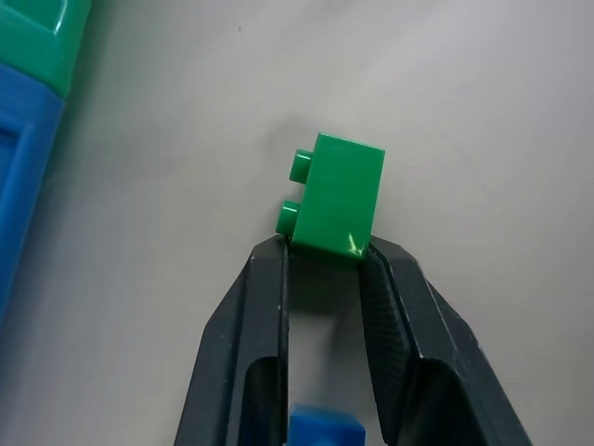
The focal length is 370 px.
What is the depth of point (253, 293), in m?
0.07
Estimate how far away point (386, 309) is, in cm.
7.1
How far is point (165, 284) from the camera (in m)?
0.11
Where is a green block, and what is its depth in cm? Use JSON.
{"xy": [336, 199], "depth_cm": 9.0}
